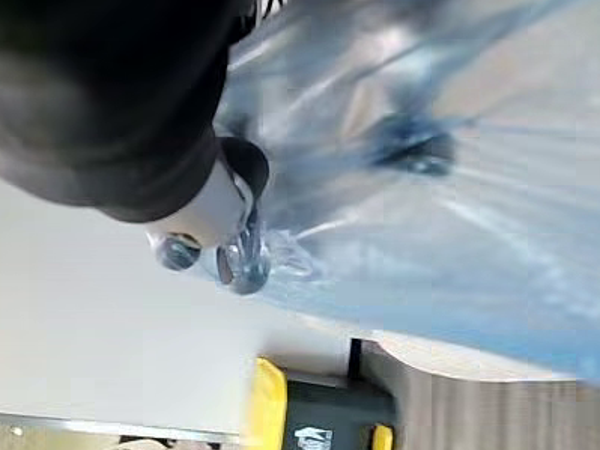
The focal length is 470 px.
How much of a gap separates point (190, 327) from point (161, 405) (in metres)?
0.262

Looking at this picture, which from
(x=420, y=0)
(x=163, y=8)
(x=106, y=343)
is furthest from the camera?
(x=106, y=343)

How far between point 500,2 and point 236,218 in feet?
0.363

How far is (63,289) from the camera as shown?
138.8 cm

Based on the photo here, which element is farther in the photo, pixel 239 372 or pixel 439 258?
pixel 239 372

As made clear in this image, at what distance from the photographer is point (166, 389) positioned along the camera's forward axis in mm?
1481

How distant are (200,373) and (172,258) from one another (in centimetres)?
154.8

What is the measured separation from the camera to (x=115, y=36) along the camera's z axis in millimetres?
46

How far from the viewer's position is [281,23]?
0.479 ft

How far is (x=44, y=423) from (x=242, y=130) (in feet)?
5.053

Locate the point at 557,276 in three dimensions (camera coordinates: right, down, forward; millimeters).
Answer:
(74, 15, 155)

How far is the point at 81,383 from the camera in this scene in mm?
1379

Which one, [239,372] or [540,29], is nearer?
[540,29]

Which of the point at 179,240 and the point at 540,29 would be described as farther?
the point at 540,29

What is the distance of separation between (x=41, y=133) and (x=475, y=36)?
0.462 ft

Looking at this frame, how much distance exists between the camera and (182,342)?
1525 mm

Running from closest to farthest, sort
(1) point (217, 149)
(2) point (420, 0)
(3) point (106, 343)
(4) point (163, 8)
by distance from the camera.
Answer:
(4) point (163, 8)
(1) point (217, 149)
(2) point (420, 0)
(3) point (106, 343)

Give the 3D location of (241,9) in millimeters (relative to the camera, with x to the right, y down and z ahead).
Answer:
(-8, -29, 63)

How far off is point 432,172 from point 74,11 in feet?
0.428

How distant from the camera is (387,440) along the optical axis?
1.305 meters

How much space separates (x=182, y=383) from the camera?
1.505 m

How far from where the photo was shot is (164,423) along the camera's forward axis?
1.465 meters

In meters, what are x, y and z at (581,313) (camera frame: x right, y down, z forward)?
(0.080, 0.026, 0.155)
